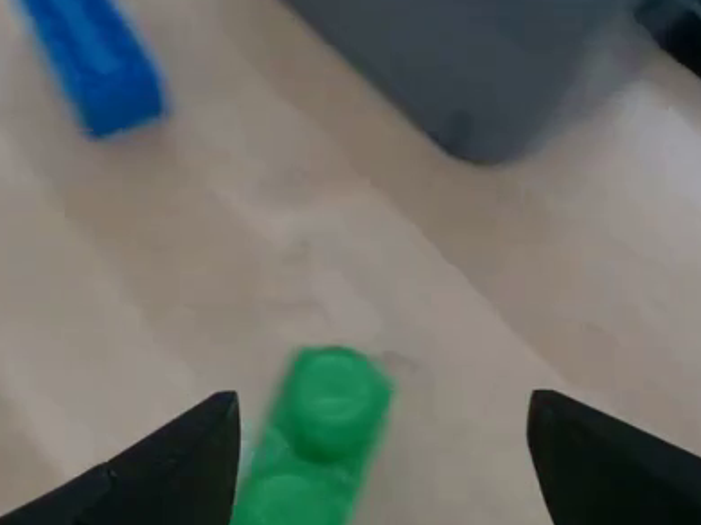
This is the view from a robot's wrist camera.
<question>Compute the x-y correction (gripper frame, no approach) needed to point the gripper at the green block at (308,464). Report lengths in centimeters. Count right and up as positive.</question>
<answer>-1.5, -3.0</answer>
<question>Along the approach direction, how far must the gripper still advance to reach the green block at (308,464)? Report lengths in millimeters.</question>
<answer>27</answer>
